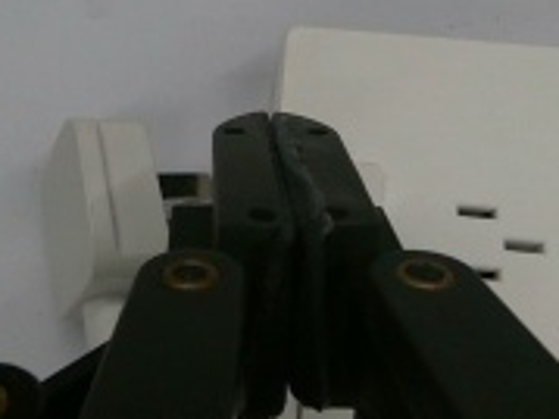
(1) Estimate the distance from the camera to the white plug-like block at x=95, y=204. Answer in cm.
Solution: 12.4 cm
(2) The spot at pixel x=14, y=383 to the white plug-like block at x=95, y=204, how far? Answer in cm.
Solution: 6.6 cm
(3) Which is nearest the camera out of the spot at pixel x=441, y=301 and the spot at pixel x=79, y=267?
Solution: the spot at pixel x=441, y=301
